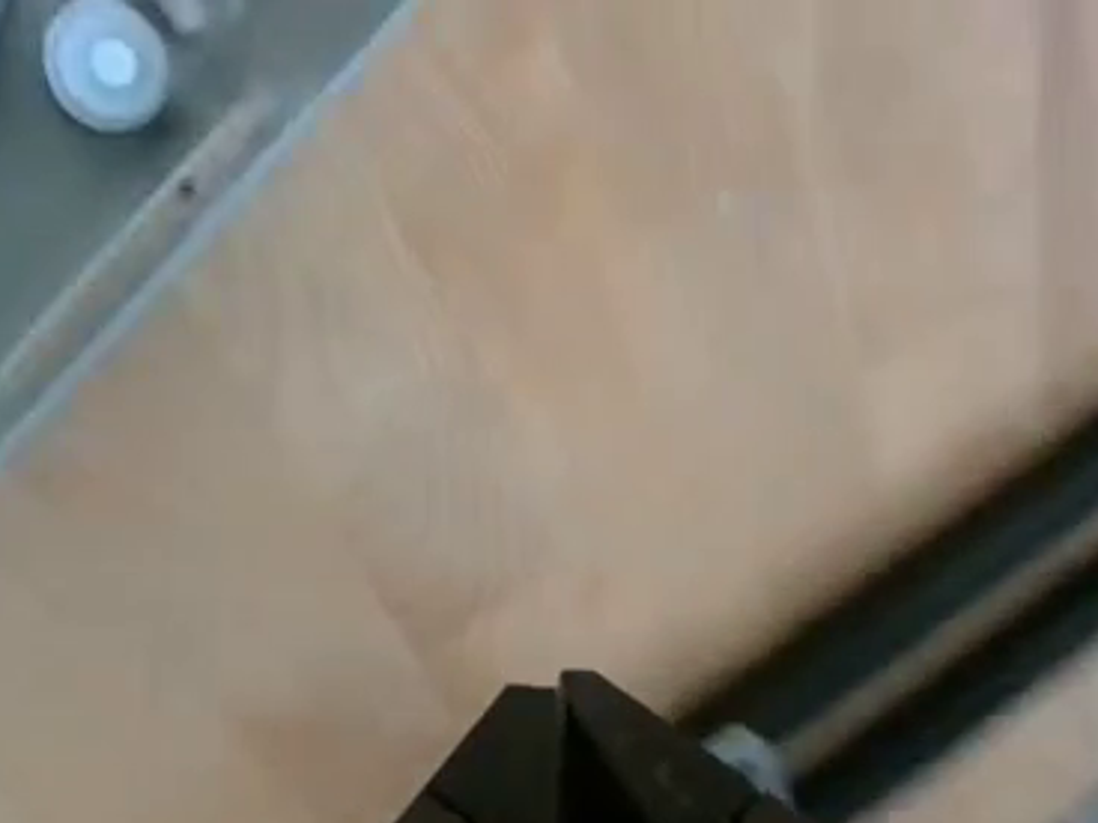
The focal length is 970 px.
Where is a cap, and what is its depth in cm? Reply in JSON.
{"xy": [105, 55], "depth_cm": 16.7}
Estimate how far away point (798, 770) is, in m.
0.31
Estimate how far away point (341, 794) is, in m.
0.26
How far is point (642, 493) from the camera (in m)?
0.26
